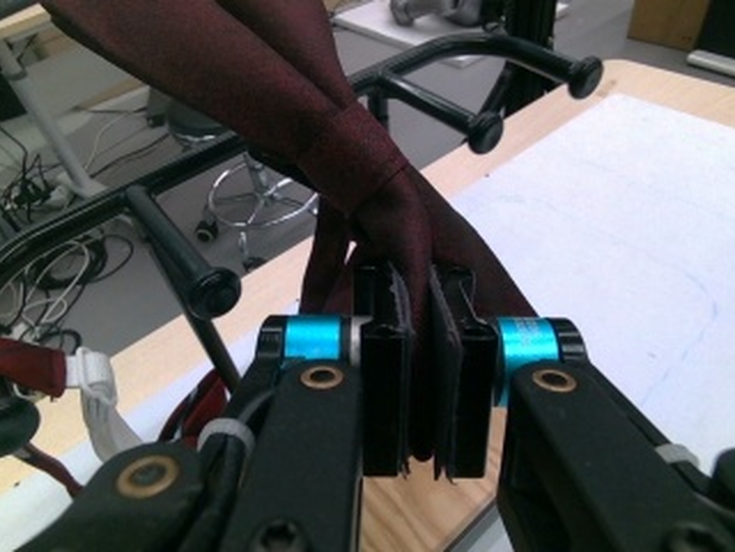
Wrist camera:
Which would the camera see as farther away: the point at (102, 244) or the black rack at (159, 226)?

point at (102, 244)

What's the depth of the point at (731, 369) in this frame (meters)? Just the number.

0.284

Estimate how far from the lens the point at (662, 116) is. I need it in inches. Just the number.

18.5

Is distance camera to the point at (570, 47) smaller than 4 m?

Yes

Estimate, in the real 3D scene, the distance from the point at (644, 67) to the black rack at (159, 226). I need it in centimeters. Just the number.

62.9

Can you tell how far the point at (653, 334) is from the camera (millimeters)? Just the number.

305

